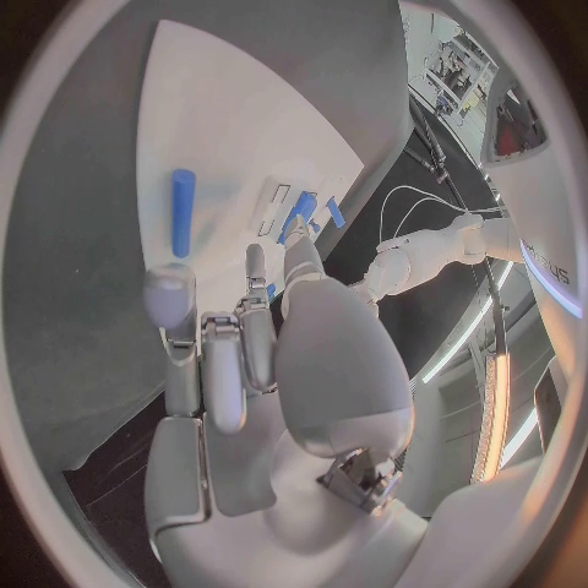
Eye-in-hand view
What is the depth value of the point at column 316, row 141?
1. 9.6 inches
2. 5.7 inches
2. 5.7 inches
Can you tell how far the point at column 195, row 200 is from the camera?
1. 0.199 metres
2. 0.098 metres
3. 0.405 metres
2. 0.098 metres
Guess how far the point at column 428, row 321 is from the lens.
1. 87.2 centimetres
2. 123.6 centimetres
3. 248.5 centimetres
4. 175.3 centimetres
1. 87.2 centimetres
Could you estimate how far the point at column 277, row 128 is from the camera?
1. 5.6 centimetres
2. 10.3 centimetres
2. 10.3 centimetres
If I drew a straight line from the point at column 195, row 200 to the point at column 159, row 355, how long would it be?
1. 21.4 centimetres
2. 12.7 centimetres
1. 21.4 centimetres
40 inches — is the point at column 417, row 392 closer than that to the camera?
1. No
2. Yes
1. No
